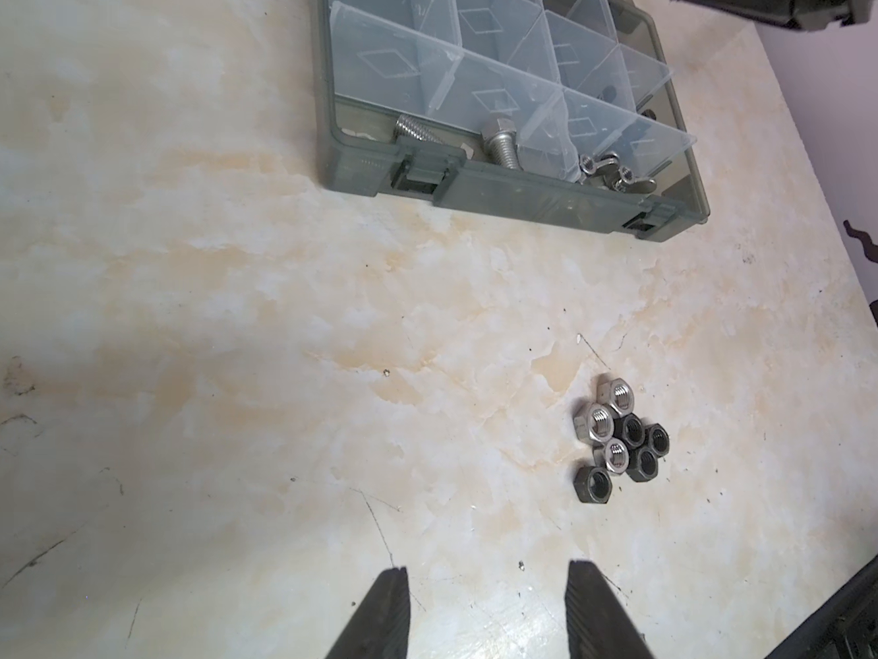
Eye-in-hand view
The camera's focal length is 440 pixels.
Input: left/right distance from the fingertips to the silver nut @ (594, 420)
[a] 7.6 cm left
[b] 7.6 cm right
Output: b
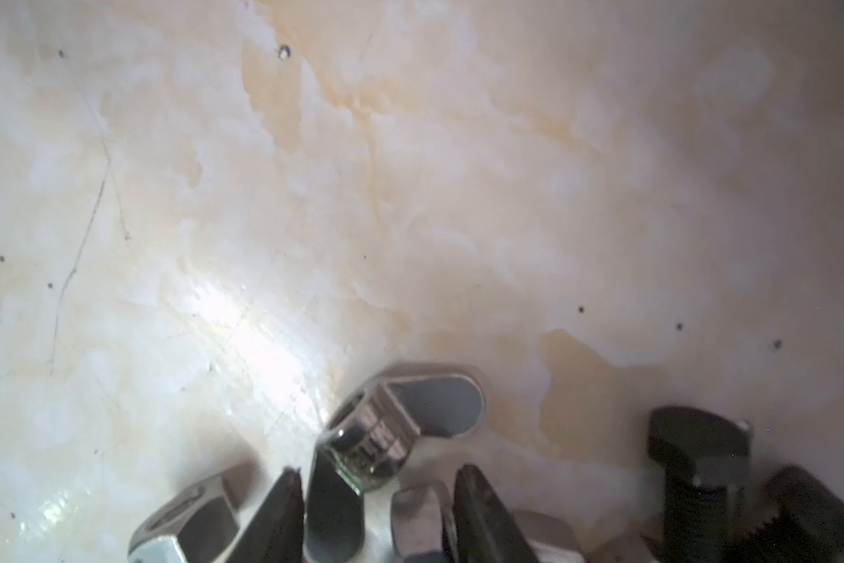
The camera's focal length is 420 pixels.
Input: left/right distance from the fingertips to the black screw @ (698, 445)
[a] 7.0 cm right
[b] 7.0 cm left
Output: a
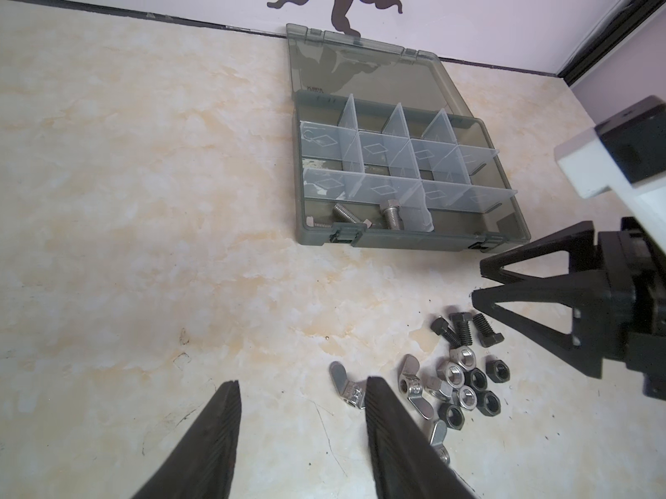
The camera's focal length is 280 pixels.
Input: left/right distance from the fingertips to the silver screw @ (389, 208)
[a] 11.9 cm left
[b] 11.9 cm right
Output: b
